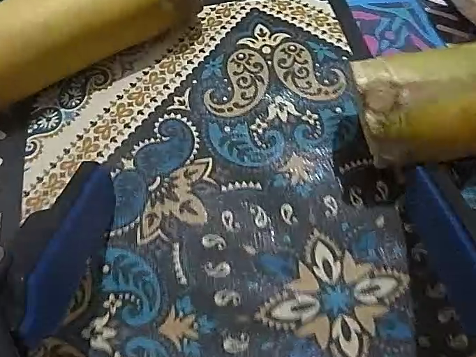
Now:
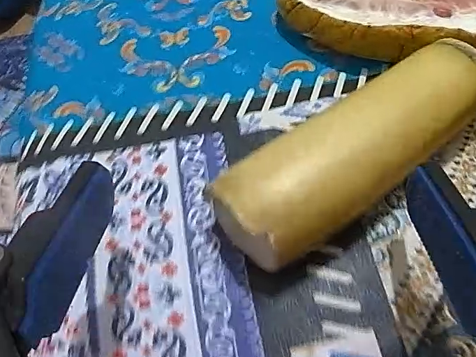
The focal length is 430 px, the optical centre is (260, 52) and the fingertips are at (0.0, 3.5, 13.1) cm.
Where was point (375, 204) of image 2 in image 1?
[40, 97]
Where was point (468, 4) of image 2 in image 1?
out of view
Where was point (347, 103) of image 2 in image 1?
out of view
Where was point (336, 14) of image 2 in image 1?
out of view
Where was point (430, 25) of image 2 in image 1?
out of view
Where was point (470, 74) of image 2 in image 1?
out of view
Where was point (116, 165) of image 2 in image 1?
out of view
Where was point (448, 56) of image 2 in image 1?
out of view
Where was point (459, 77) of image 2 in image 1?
out of view
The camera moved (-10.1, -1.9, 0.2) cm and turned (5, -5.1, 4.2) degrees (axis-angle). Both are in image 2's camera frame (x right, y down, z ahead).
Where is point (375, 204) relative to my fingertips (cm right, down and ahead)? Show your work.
Match in image 1: (40, 97)
Lens distortion: too large to triangulate
Depth by eye ≈ 13.9 cm
Right of the camera ≈ 4.0 cm
Down from the camera ≈ 5.3 cm
Offset = (right, down, depth) - fingertips = (4.0, 5.3, 13.9) - (0.0, 3.5, 13.1) = (4.0, 1.8, 0.8) cm
Between the fingers? no
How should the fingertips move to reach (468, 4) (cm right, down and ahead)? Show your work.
Match in image 1: out of view, so can't triangulate
Depth by eye ≈ 18.8 cm
Right of the camera ≈ 10.0 cm
Down from the camera ≈ -2.3 cm
Offset = (right, down, depth) - fingertips = (10.0, -2.3, 18.8) - (0.0, 3.5, 13.1) = (10.0, -5.8, 5.7) cm
Between the fingers? no
